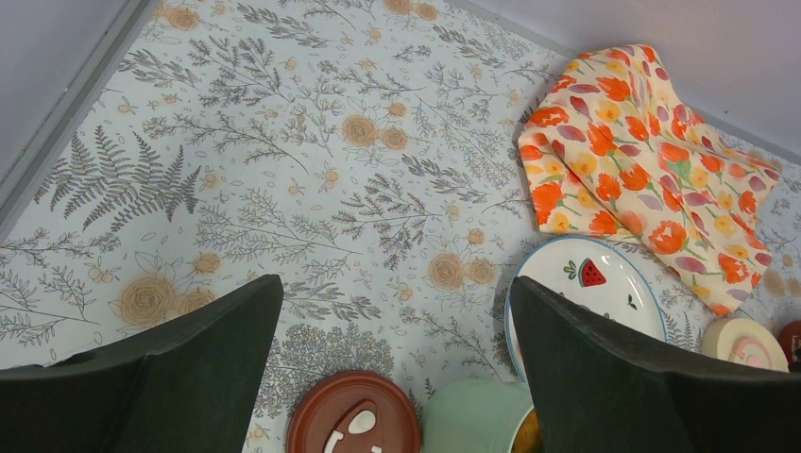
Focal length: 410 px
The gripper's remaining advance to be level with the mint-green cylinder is 0.9 cm.
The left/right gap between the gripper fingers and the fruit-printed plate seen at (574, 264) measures 20.2 cm to the right.
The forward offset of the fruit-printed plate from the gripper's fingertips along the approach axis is 19.0 cm.
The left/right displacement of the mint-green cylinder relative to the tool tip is 5.7 cm to the right.
